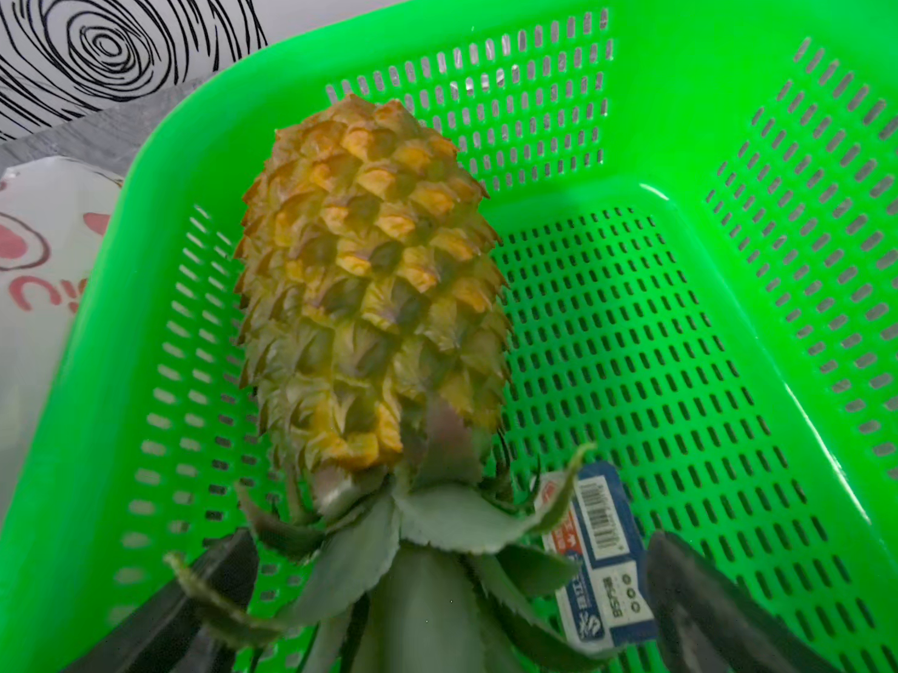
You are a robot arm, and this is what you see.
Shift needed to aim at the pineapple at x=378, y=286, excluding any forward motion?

0.8 inches to the left and 1.8 inches up

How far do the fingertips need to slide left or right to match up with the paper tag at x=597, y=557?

2.1 inches to the right

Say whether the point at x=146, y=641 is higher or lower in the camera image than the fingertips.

lower

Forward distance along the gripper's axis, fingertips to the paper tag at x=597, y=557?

around 1.3 inches

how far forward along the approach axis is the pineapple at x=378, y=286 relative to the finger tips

around 1.5 inches

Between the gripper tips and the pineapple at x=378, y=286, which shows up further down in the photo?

the gripper tips

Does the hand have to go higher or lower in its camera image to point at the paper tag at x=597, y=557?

down

